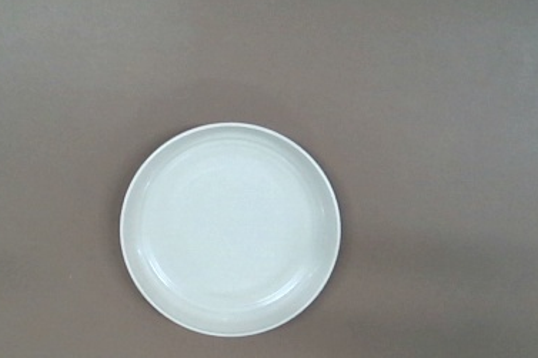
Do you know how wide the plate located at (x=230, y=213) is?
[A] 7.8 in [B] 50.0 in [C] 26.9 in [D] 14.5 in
A
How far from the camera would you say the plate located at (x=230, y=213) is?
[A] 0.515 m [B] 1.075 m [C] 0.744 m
A
